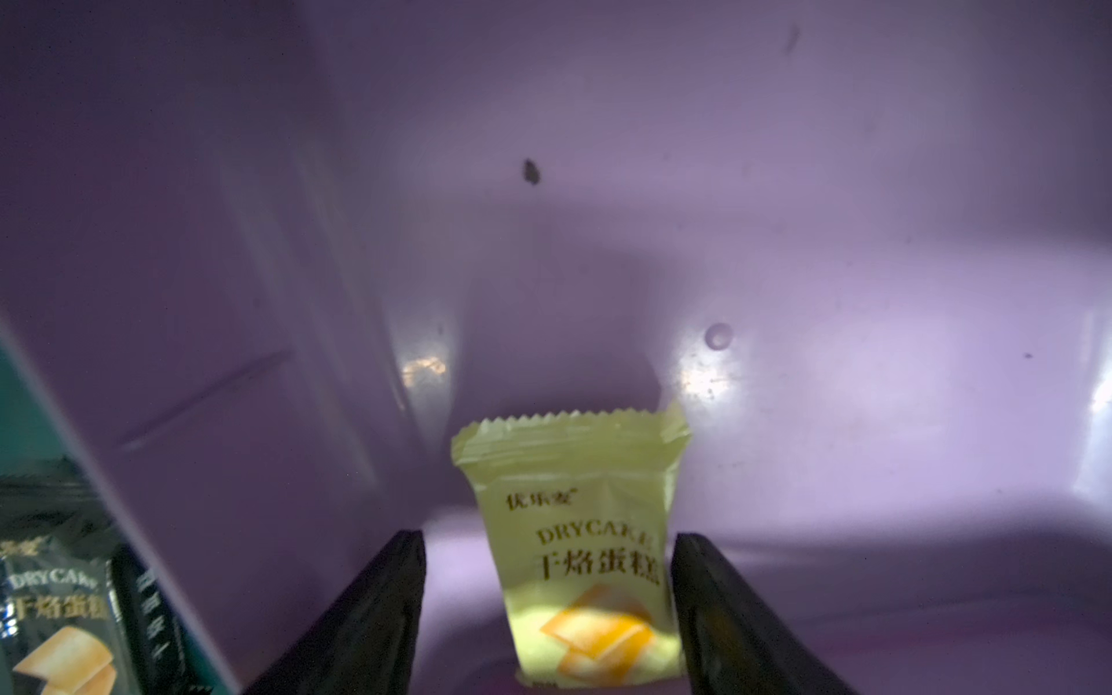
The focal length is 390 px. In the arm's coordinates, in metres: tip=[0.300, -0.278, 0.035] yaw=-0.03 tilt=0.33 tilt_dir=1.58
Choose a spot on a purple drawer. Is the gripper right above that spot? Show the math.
Purple drawer: at (842, 270)
Spot straight below the gripper: (551, 560)
Offset right in the picture ≈ 0.067 m
Offset up in the picture ≈ 0.065 m
Picture right, in the arm's axes = (cos(yaw), sin(yaw)) = (cos(-0.03), sin(-0.03)) = (1.000, -0.030)
Picture up, in the arm's axes = (-sin(yaw), cos(yaw)) = (0.030, 1.000)
Move = offset right * picture right + offset up * picture up = 0.067 * (1.000, -0.030) + 0.065 * (0.030, 1.000) = (0.069, 0.063) m
Goal = tip + move = (0.300, -0.278) + (0.069, 0.063) = (0.369, -0.215) m
Length of the move = sqrt(0.069^2 + 0.063^2) = 0.093 m
Lined up (within 0.02 m)? 0.093 >= 0.02, so no
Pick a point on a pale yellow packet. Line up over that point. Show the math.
Pale yellow packet: at (578, 542)
Spot straight below the gripper: (551, 560)
Offset right in the picture ≈ 0.007 m
Offset up in the picture ≈ 0.006 m
Picture right, in the arm's axes = (cos(yaw), sin(yaw)) = (cos(-0.03), sin(-0.03)) = (1.000, -0.030)
Picture up, in the arm's axes = (-sin(yaw), cos(yaw)) = (0.030, 1.000)
Move = offset right * picture right + offset up * picture up = 0.007 * (1.000, -0.030) + 0.006 * (0.030, 1.000) = (0.007, 0.006) m
Goal = tip + move = (0.300, -0.278) + (0.007, 0.006) = (0.307, -0.272) m
Length of the move = sqrt(0.007^2 + 0.006^2) = 0.009 m
Lined up before the move (within 0.02 m)? 0.009 < 0.02, so yes
